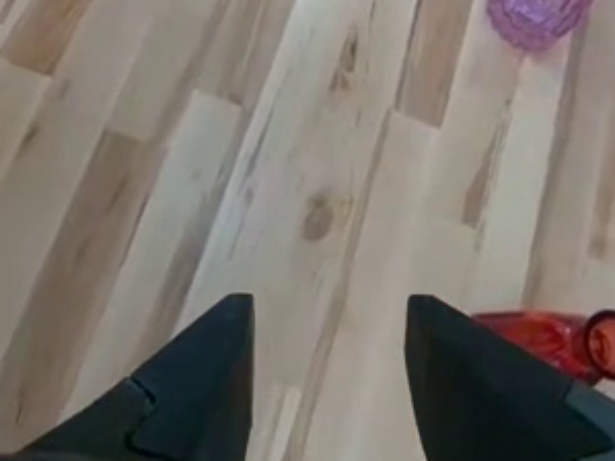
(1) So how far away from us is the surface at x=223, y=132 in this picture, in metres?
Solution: about 0.447 m
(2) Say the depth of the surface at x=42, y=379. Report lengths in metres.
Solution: about 0.381 m
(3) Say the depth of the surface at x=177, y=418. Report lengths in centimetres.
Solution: about 6.5 cm
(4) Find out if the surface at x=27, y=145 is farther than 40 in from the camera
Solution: no
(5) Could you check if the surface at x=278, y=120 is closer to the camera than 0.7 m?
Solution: yes
